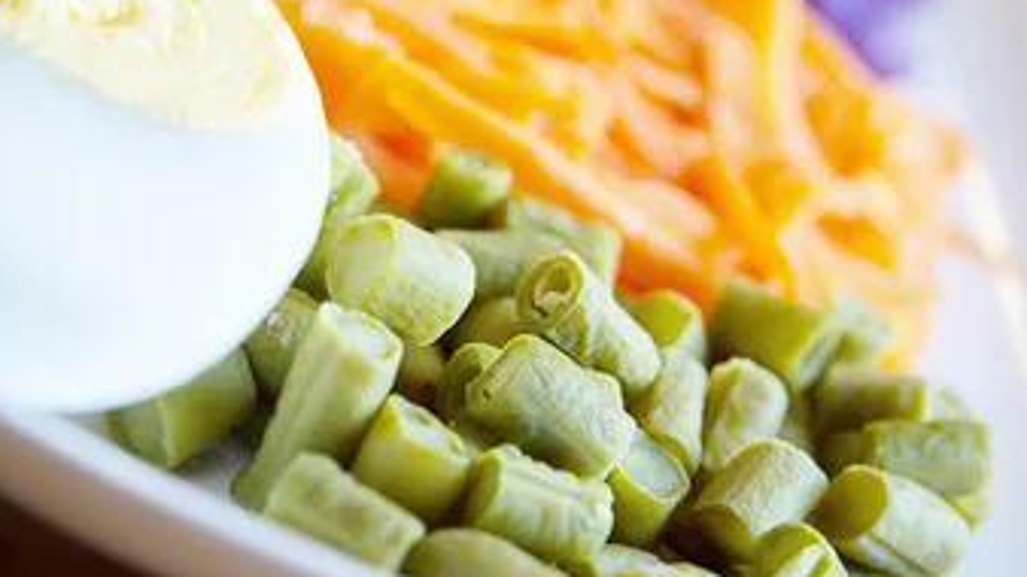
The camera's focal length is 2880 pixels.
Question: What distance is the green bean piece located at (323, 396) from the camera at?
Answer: roughly 0.220 m

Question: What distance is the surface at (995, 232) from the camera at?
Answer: roughly 0.327 m

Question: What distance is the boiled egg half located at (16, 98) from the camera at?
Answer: roughly 0.214 m

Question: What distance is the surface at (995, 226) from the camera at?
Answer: roughly 0.329 m

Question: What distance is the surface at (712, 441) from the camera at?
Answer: roughly 0.242 m

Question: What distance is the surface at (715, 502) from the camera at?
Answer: roughly 0.232 m

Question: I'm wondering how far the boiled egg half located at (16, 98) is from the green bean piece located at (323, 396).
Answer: roughly 0.032 m

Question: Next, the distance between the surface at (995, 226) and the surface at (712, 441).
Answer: roughly 0.095 m

